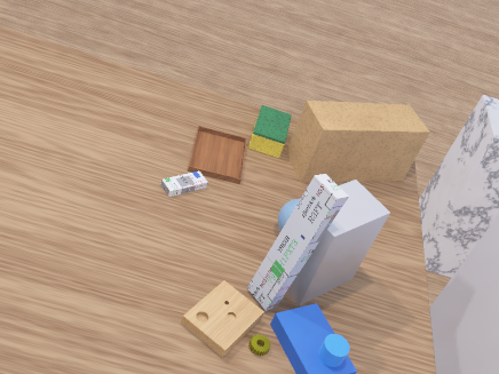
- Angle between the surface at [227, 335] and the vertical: 90°
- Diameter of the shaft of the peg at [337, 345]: 1.2 in
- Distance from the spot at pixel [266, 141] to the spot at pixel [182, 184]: 7.2 in
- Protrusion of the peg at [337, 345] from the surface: 0.9 in
